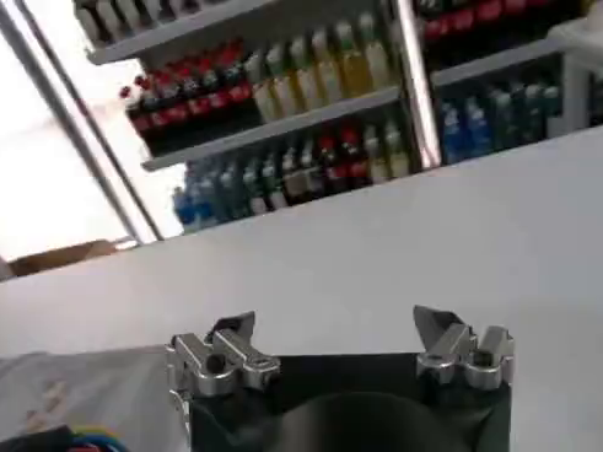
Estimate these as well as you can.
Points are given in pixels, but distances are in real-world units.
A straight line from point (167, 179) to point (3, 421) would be 188 cm long.
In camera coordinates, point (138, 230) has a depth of 234 cm.
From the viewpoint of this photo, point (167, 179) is 219 cm away.
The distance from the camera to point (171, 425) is 33 cm.
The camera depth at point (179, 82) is 132 cm.
